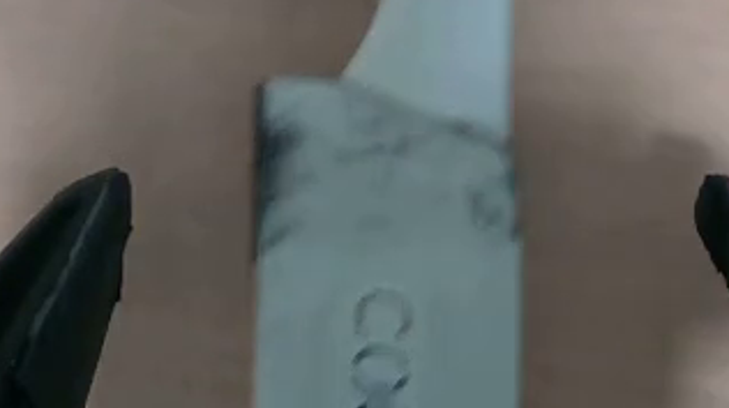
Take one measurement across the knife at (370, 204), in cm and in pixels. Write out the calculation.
True size ≈ 4.4 cm
Endpoints: (257, 201), (516, 209)
Size in pixels = √((516 - 257)² + (209 - 201)²) = 259 px
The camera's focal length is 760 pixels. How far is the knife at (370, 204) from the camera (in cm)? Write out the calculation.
Distance from the camera = focal length · true size / size in pixels = 760 · 4.4 / 259 = 12.9 cm
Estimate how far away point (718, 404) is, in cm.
13.8
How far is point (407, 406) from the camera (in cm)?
12.0
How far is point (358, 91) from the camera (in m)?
0.13
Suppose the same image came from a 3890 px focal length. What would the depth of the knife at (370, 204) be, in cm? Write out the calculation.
Distance from the camera = focal length · true size / size in pixels = 3890 · 4.4 / 259 = 66.1 cm
